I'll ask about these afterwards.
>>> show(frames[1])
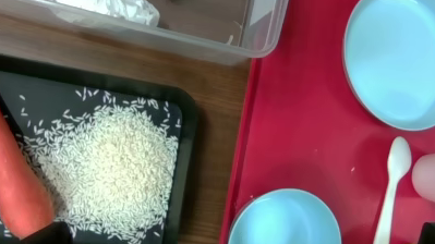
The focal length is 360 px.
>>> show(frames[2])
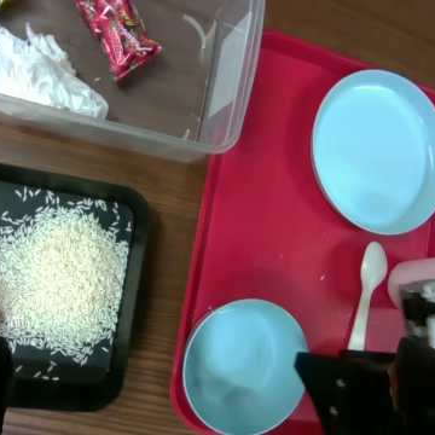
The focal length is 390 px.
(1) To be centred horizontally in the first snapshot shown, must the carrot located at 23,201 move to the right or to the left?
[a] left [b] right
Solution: b
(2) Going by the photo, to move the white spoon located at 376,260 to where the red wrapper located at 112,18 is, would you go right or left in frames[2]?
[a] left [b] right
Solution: a
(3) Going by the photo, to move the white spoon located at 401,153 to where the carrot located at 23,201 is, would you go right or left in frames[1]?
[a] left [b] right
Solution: a
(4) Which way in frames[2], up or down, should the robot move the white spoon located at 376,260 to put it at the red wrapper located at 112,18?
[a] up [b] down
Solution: a
